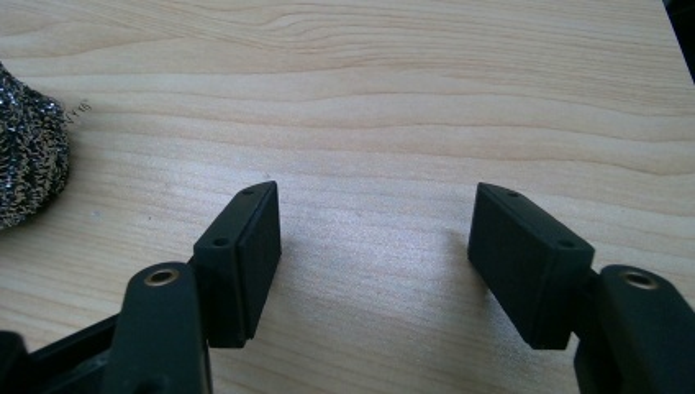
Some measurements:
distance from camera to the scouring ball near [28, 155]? 10 cm.
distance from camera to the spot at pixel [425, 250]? 11 cm.
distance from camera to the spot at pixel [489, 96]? 14 cm.
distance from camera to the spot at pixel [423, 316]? 10 cm.
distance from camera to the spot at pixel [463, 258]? 11 cm.
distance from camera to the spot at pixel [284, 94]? 14 cm.
